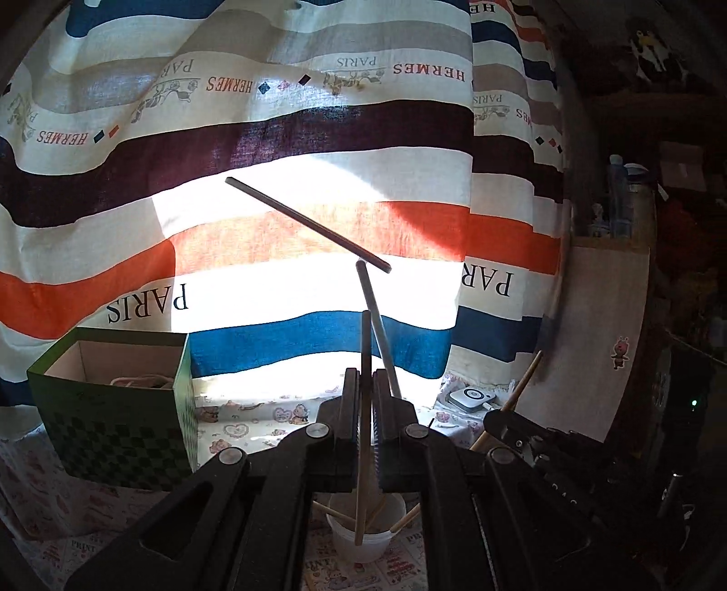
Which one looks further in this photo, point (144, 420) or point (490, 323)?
point (490, 323)

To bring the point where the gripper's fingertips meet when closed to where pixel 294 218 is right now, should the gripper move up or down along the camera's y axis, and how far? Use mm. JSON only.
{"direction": "up", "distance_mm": 130}

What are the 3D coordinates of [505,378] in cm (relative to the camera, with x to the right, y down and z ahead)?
(22.3, 11.5, 38.2)

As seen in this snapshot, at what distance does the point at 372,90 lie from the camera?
0.887 ft

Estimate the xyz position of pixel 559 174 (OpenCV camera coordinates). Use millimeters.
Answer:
(347, -226, 361)

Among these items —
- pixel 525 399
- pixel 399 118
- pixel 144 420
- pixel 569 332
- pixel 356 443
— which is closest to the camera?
pixel 356 443

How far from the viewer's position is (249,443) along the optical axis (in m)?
0.303

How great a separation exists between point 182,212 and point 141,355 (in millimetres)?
182

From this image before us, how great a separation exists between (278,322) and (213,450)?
0.189 m

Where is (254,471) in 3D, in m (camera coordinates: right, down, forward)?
(-0.030, 0.047, 0.064)

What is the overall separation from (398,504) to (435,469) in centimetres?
30.5

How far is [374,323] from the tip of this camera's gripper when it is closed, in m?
0.189

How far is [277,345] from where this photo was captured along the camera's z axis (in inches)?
14.20

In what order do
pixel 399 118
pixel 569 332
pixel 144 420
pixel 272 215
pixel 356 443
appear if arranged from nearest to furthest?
pixel 356 443 < pixel 144 420 < pixel 399 118 < pixel 272 215 < pixel 569 332

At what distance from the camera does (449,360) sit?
17.09 inches

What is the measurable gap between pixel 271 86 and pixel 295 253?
0.775ft

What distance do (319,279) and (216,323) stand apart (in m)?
0.150

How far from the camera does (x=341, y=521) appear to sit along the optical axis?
0.249 m

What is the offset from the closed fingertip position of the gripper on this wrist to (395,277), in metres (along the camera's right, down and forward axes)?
(0.039, -0.066, 0.191)

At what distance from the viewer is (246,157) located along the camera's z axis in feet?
0.988

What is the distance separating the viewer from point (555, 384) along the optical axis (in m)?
0.385

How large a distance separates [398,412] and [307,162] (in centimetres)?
30.8

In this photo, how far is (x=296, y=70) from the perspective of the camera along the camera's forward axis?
0.265m

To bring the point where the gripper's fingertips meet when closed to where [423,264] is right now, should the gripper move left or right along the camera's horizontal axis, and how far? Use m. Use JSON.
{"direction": "right", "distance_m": 0.068}

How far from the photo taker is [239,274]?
0.329 metres

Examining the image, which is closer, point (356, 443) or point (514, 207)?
point (356, 443)

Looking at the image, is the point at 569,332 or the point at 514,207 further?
the point at 569,332
